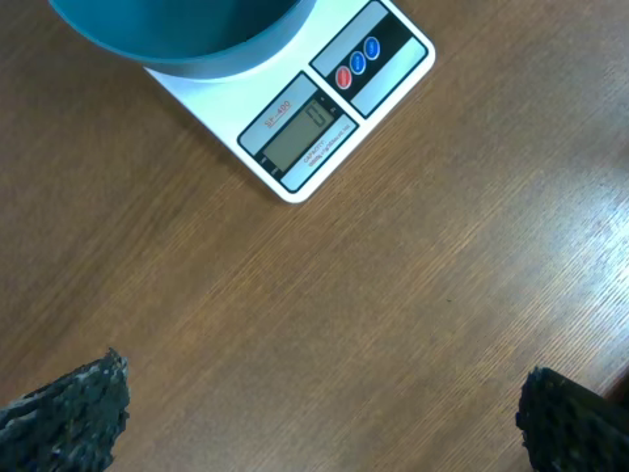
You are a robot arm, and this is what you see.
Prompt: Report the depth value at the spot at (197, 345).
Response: Its depth is about 12.2 inches.

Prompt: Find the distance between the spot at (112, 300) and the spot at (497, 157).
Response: Approximately 11.8 inches.

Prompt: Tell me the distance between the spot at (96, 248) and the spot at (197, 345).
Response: Straight line: 4.1 inches.

